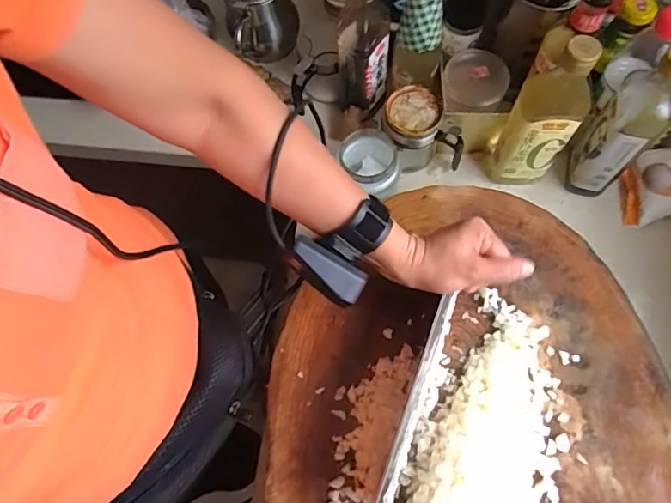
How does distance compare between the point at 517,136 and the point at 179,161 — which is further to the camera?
the point at 179,161

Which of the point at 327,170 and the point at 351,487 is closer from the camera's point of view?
the point at 327,170

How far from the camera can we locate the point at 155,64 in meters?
0.295

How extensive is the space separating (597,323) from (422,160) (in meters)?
0.299

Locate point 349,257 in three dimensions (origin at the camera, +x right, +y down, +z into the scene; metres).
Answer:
(0.012, 0.004, 0.426)

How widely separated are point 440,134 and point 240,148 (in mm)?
304

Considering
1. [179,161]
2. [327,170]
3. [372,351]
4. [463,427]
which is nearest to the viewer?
[327,170]

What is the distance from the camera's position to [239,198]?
727 mm

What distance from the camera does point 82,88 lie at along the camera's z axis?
30.0 cm

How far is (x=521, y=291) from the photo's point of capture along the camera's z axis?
523 millimetres

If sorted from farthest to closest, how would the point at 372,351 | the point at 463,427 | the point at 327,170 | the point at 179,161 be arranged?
1. the point at 179,161
2. the point at 372,351
3. the point at 463,427
4. the point at 327,170

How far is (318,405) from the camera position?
0.496 metres

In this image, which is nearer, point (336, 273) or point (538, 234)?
point (336, 273)

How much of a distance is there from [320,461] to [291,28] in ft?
1.899

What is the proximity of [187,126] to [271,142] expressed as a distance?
61 millimetres

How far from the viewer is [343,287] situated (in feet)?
1.362

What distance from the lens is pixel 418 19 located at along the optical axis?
528 millimetres

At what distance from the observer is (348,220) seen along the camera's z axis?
40.9cm

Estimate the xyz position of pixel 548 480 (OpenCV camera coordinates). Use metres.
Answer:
(0.196, 0.208, 0.462)

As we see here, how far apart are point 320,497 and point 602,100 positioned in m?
0.542

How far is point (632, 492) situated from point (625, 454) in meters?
0.031

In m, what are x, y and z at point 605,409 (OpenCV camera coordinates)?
(0.264, 0.153, 0.483)

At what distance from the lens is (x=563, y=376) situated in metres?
0.495
